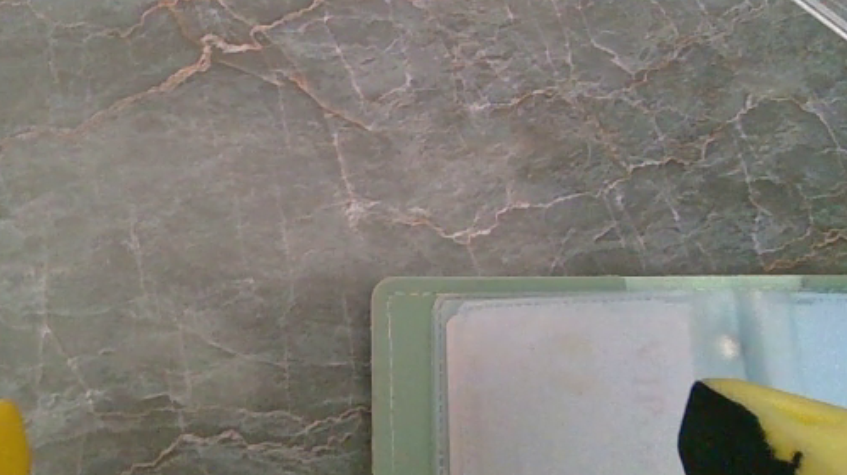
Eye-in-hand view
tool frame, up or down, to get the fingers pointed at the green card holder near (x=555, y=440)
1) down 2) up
1) down
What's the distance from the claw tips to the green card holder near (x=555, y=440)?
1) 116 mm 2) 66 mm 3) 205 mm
2) 66 mm
